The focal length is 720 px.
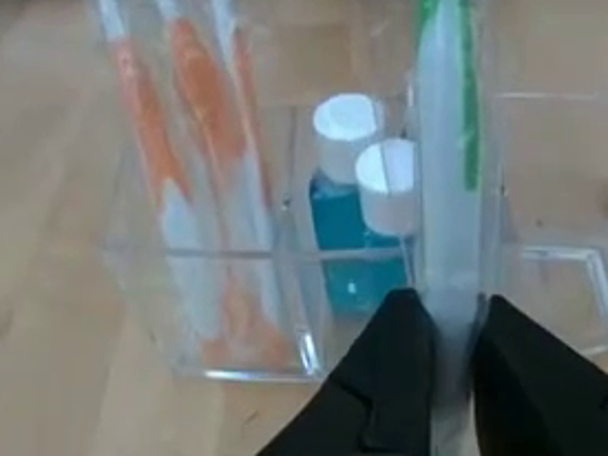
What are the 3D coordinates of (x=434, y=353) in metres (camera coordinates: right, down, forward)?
(0.015, 0.015, 0.083)

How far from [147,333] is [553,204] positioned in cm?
18.1

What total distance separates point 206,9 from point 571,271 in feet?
0.574

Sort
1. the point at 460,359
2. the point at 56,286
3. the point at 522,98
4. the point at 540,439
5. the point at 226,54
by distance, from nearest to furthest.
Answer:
the point at 540,439
the point at 460,359
the point at 226,54
the point at 56,286
the point at 522,98

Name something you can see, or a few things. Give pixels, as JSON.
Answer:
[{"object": "clear wrapper", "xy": [441, 56]}]

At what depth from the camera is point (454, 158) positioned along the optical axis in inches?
3.73

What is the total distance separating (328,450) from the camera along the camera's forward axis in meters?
0.063

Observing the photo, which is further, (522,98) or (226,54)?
(522,98)

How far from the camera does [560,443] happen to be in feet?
0.204

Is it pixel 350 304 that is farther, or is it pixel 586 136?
pixel 586 136

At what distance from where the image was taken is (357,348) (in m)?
0.086

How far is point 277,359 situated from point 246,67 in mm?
107

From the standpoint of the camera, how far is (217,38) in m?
0.228

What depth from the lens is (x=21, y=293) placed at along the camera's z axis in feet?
1.051

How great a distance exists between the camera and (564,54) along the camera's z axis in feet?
1.234

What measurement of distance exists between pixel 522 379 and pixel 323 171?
0.163 metres

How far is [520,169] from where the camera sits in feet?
1.072

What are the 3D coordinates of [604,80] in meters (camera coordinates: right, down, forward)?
(0.158, -0.077, 0.357)
